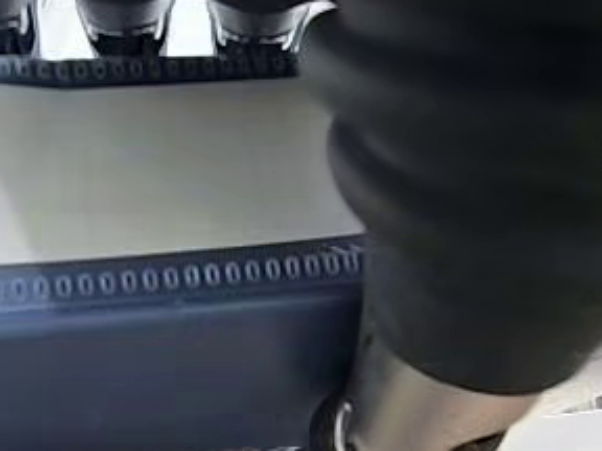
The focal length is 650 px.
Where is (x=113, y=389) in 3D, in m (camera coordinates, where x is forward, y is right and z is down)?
(0.092, -0.027, 0.024)

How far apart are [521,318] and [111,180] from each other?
0.176ft

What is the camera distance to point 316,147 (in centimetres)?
10.0

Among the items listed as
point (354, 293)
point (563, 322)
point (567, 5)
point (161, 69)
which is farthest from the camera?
point (161, 69)

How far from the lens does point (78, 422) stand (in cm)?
9.8

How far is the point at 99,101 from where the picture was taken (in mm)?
101

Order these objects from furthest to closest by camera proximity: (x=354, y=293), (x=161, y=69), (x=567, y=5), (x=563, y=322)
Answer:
(x=161, y=69)
(x=354, y=293)
(x=563, y=322)
(x=567, y=5)

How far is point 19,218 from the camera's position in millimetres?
81

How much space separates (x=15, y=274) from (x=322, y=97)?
0.04 meters

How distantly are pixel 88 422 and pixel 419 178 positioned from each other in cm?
6.6

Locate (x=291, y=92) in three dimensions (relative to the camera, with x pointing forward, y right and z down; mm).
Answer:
(109, -2, -20)

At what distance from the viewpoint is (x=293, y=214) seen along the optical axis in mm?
92

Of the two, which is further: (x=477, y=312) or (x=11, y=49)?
(x=11, y=49)

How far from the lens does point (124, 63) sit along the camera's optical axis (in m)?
0.11

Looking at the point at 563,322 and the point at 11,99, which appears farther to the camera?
the point at 11,99

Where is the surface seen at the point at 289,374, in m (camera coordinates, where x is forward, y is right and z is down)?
(0.100, -0.002, 0.023)

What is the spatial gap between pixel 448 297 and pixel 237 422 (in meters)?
0.05

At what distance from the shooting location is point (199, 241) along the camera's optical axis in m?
0.09

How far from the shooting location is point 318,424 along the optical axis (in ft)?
0.37

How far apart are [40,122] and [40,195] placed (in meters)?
0.01

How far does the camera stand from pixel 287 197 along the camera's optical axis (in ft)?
0.30

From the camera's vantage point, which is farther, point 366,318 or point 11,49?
point 11,49

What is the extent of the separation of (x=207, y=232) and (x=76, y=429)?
42 millimetres
